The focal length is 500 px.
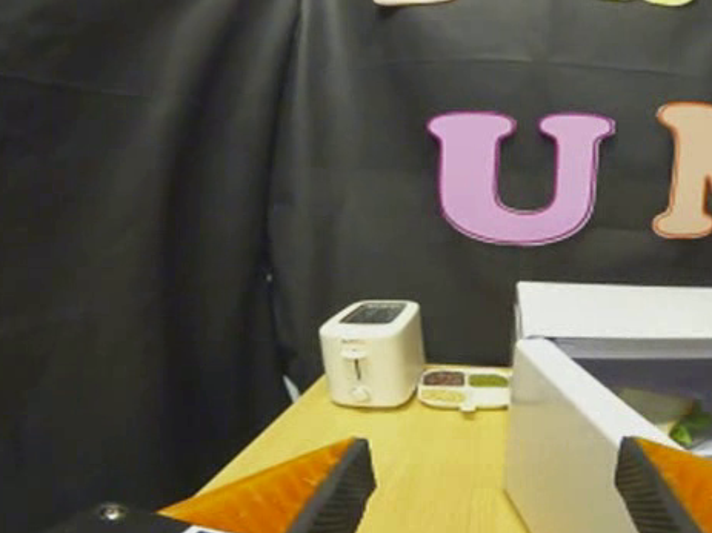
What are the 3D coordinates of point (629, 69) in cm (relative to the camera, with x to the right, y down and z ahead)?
(44.1, -38.9, 67.5)

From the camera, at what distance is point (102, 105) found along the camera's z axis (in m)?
0.602

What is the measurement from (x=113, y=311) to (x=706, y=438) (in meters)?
0.810

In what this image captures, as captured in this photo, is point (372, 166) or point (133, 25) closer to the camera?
point (133, 25)

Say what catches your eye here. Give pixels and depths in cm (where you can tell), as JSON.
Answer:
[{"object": "wooden table", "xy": [434, 532], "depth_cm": 44.1}, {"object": "door", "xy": [572, 484]}, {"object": "toaster", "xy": [374, 354], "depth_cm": 69.2}]

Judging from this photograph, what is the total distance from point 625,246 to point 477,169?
0.969ft

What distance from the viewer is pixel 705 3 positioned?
0.596m

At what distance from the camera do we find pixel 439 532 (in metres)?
0.440

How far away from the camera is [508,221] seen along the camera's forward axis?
79.4cm

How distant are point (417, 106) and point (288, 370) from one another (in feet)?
2.065

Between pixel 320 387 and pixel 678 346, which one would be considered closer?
pixel 678 346

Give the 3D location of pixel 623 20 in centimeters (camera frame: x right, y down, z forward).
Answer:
(43.1, -49.8, 66.0)

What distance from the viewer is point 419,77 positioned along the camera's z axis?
2.610ft

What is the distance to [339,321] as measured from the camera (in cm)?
76.1

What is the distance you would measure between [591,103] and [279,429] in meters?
0.777

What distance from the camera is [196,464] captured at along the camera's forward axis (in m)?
0.792

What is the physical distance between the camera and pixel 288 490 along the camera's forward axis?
0.113m
